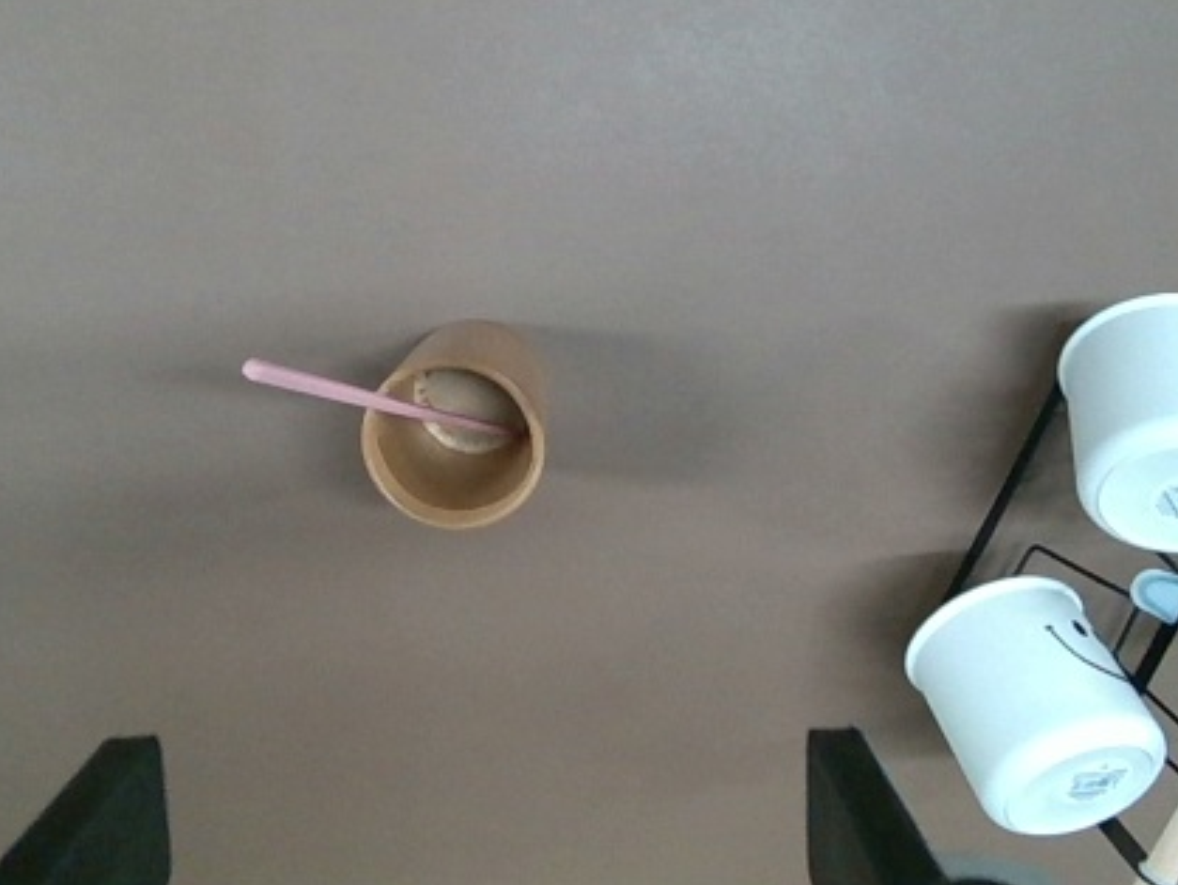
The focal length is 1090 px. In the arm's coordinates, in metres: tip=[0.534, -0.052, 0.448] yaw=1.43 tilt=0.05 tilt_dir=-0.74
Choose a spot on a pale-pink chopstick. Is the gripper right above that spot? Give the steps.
Pale-pink chopstick: at (395, 404)
Spot straight below the gripper: (555, 335)
Offset right in the picture: about -0.069 m
Offset up in the picture: about -0.014 m
Picture right, in the arm's axes = (cos(yaw), sin(yaw)) = (cos(1.43), sin(1.43)) = (0.140, 0.990)
Picture up, in the arm's axes = (-sin(yaw), cos(yaw)) = (-0.990, 0.140)
Move = offset right * picture right + offset up * picture up = -0.069 * (0.140, 0.990) + (-0.014) * (-0.990, 0.140) = (0.004, -0.070) m
Goal = tip + move = (0.534, -0.052) + (0.004, -0.070) = (0.538, -0.122) m
Length of the move = sqrt(0.004^2 + (-0.070)^2) = 0.070 m
Lined up (within 0.02 m)? 0.070 >= 0.02, so no
